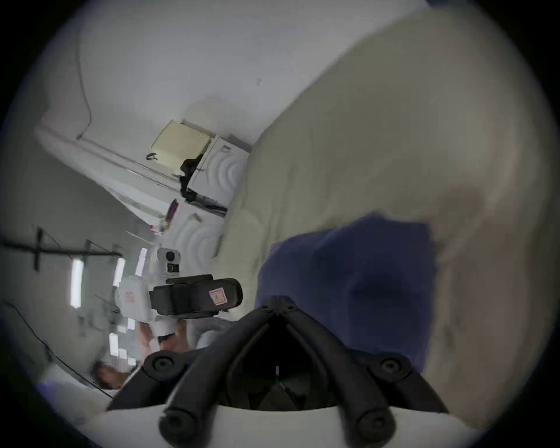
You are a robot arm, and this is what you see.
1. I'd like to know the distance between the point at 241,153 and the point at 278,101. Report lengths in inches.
22.3 inches
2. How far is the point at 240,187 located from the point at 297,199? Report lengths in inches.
28.2 inches
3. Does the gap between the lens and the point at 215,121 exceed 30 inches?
Yes
